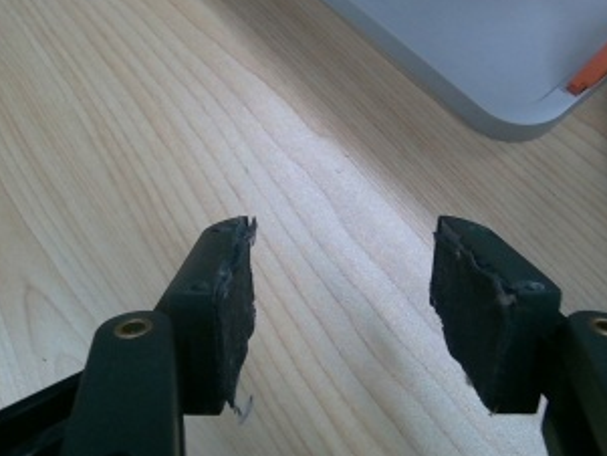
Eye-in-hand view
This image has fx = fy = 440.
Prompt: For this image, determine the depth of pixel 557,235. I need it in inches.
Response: 6.3in

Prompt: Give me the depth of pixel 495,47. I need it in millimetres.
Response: 179mm

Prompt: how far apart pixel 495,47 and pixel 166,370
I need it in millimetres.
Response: 180mm

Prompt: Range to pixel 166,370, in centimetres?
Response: 6.0cm

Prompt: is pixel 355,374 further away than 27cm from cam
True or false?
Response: False

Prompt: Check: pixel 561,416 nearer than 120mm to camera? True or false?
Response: True

